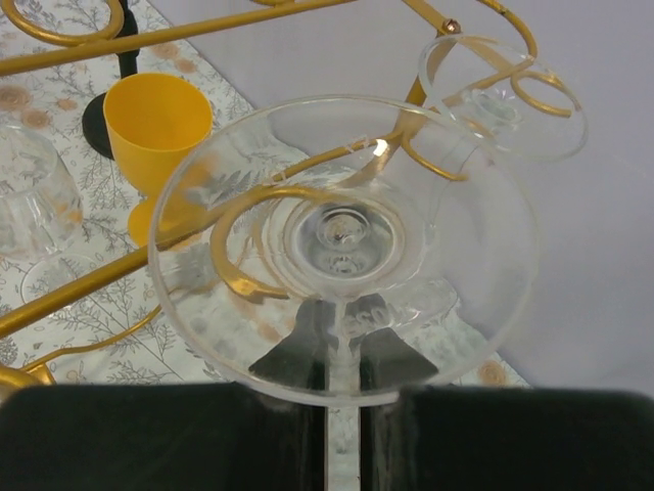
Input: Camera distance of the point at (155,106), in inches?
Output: approximately 15.4 in
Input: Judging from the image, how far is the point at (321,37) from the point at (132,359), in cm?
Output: approximately 37.4 cm
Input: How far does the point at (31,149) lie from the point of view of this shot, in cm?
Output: approximately 29.9 cm
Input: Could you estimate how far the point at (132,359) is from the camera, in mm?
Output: approximately 410 mm
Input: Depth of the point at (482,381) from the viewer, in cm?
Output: approximately 49.8 cm
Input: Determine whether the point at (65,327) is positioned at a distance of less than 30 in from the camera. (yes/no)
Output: yes
